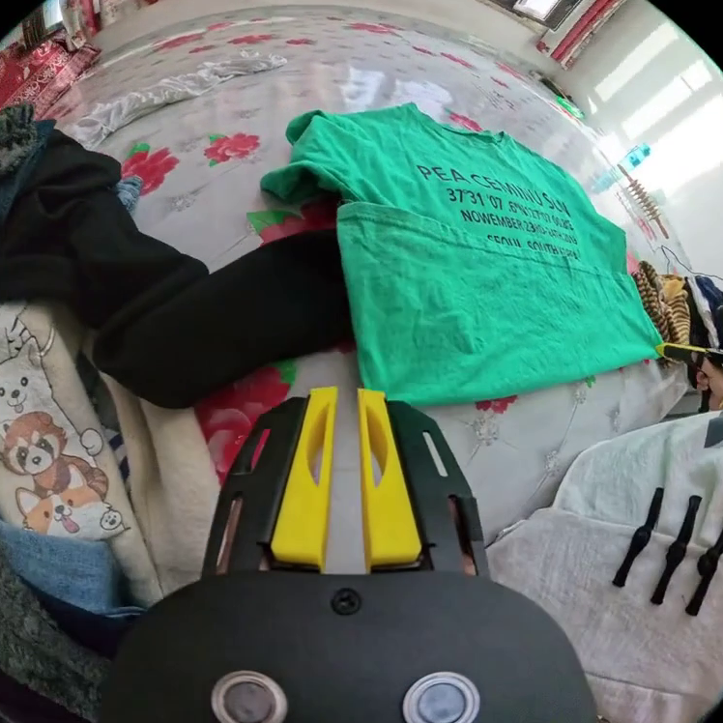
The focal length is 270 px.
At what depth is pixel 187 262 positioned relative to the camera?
0.19 m

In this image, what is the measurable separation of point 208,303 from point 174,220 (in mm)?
184

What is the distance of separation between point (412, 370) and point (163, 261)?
0.24 meters

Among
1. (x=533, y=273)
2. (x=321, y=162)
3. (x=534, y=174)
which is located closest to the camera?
(x=321, y=162)

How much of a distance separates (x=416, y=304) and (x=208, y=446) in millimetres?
241

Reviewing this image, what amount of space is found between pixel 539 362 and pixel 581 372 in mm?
99

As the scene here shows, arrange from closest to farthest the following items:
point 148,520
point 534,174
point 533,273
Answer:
point 148,520
point 533,273
point 534,174

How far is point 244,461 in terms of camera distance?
78 mm

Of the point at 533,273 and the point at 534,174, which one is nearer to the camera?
the point at 533,273

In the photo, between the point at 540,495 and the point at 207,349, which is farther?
the point at 540,495

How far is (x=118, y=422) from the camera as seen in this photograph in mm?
184

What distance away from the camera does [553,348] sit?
306mm

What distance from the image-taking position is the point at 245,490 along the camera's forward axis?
6.9 cm

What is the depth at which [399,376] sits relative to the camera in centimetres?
24.5

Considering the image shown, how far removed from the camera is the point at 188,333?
0.17 meters

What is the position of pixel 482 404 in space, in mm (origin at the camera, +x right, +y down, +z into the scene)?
(131, 44, 275)

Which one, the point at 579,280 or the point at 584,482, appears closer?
the point at 584,482

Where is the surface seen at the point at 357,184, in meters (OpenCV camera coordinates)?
(-0.003, -0.198, 0.269)

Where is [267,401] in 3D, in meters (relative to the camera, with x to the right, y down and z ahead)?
(-0.086, 0.035, 0.237)

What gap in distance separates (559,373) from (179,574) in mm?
481

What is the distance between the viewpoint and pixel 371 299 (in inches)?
9.52

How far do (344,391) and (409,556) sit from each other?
0.20m

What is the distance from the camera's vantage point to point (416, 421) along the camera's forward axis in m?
0.10
